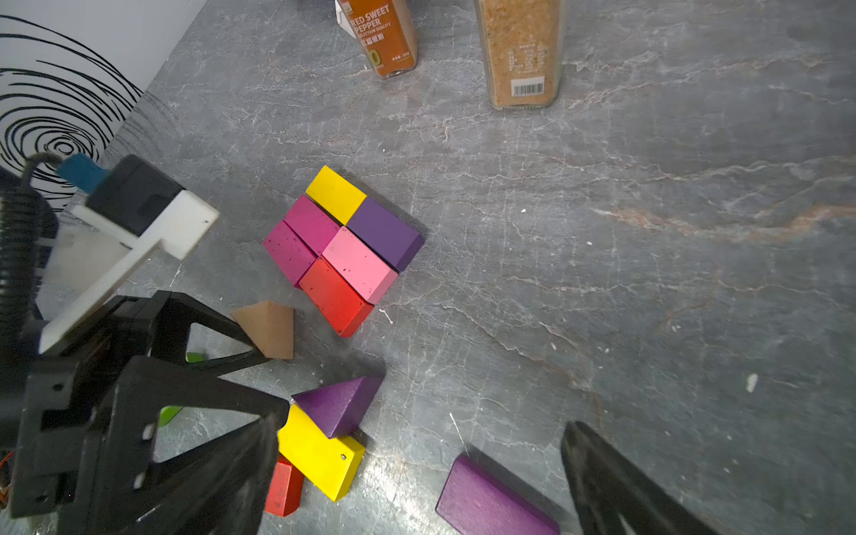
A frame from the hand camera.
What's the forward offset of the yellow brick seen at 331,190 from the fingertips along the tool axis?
Approx. 0.198m.
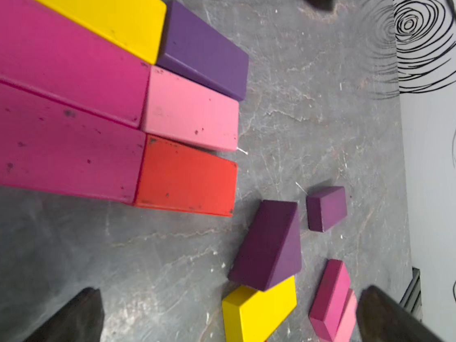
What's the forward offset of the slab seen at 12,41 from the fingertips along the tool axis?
Approx. 0.028m.
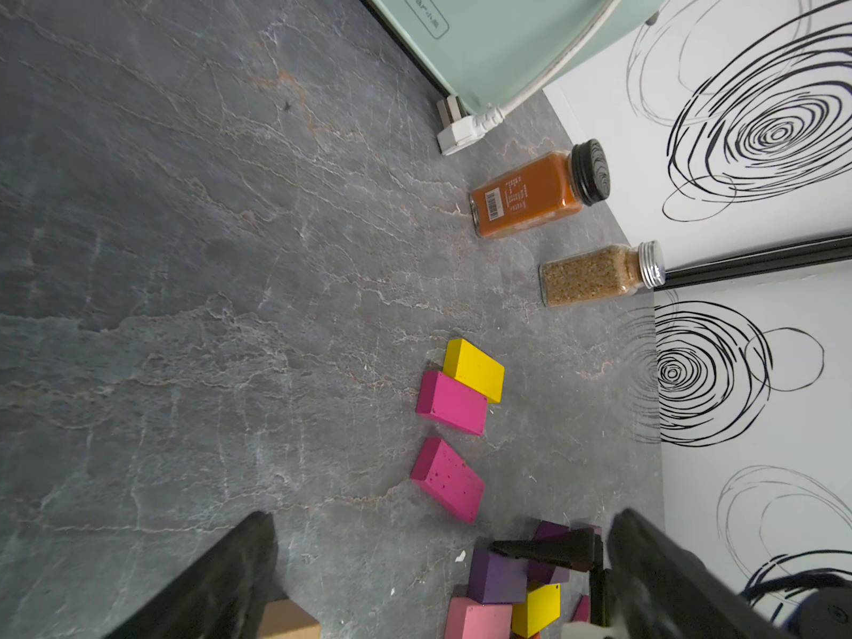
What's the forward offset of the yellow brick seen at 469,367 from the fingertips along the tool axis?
Approx. 0.165m.
